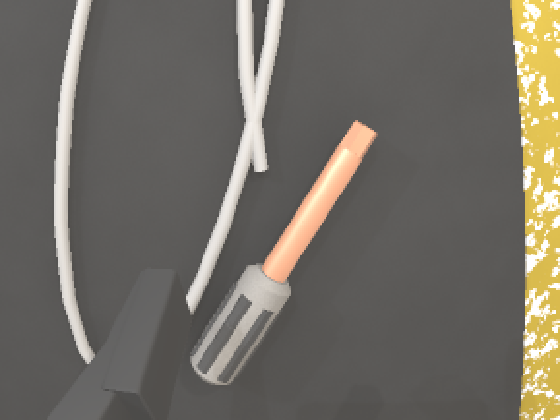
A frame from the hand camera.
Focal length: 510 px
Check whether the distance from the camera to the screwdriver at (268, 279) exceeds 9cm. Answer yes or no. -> Yes
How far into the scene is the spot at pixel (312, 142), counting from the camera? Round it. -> 18cm
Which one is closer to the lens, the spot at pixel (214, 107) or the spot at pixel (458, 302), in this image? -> The spot at pixel (214, 107)
